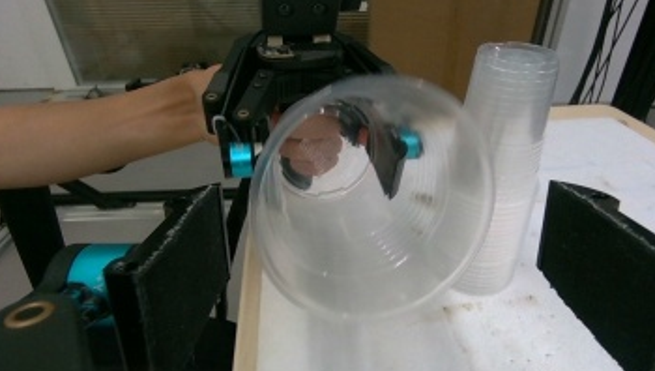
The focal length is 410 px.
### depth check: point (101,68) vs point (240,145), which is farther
Point (101,68)

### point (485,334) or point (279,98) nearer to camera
Point (279,98)

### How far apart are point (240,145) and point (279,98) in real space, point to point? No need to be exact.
~6 cm

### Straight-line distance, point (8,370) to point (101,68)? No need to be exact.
~251 cm

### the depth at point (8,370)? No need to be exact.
~5 cm

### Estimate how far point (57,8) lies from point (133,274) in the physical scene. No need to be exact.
~251 cm

